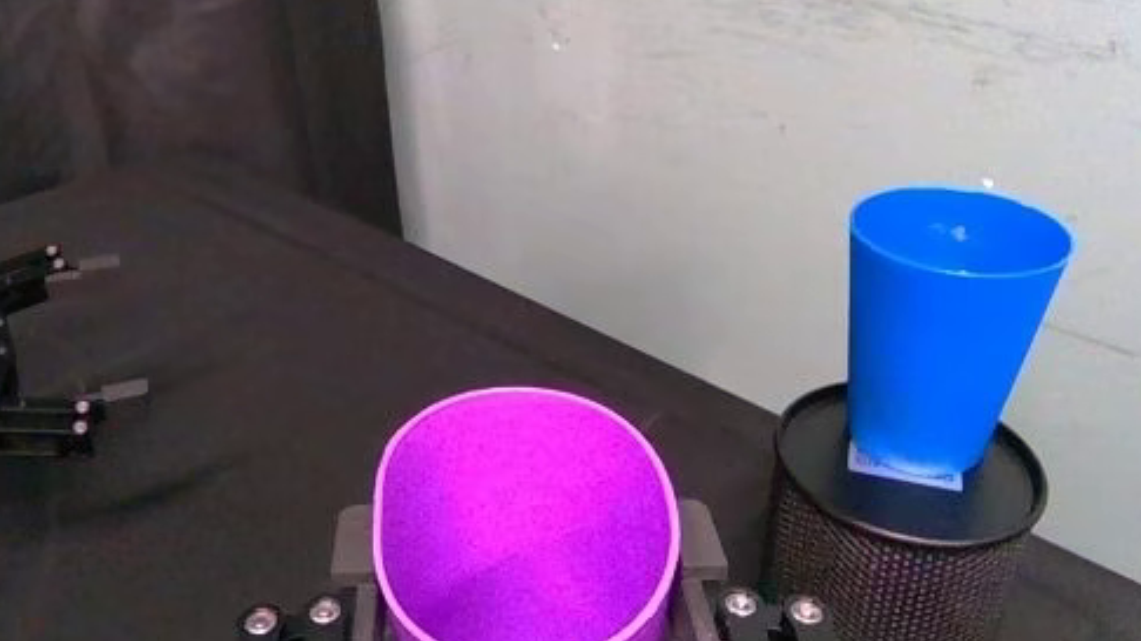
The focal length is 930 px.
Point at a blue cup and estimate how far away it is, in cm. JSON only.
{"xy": [940, 240], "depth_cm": 31.6}
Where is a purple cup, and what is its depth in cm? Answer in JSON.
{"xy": [529, 534], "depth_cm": 17.2}
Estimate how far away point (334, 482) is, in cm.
46.4
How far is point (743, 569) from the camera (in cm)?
39.6
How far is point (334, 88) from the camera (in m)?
0.97
